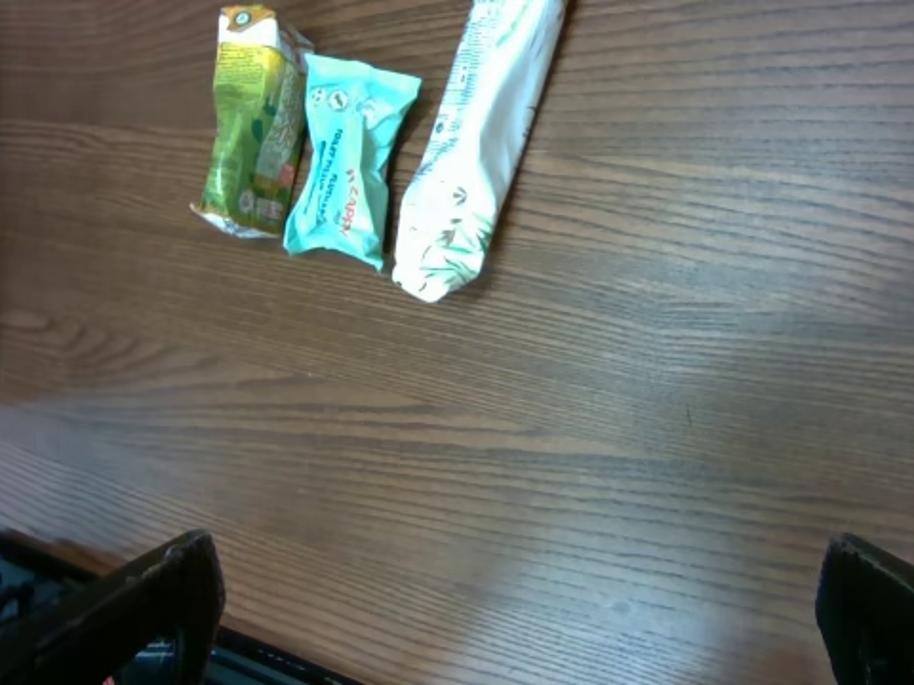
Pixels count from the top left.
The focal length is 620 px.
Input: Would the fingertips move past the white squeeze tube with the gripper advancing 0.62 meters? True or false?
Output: True.
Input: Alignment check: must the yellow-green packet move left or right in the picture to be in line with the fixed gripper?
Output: Right.
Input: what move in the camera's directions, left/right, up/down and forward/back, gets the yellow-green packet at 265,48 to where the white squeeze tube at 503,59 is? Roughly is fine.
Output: 0.14 meters right, 0.02 meters down, 0.03 meters back.
